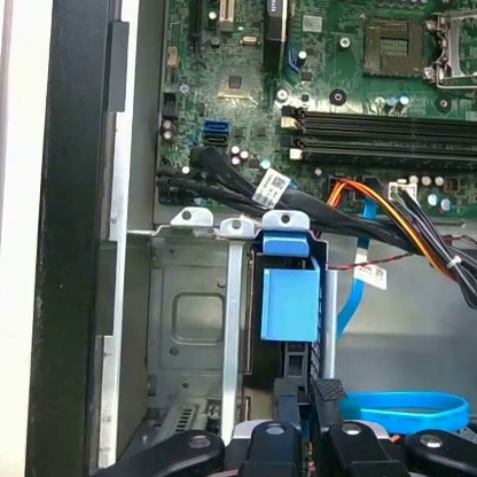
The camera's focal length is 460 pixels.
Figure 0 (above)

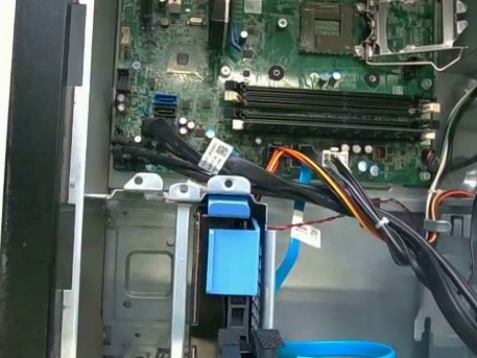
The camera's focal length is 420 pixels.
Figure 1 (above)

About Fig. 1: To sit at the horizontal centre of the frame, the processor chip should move left.
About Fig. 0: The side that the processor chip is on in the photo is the right.
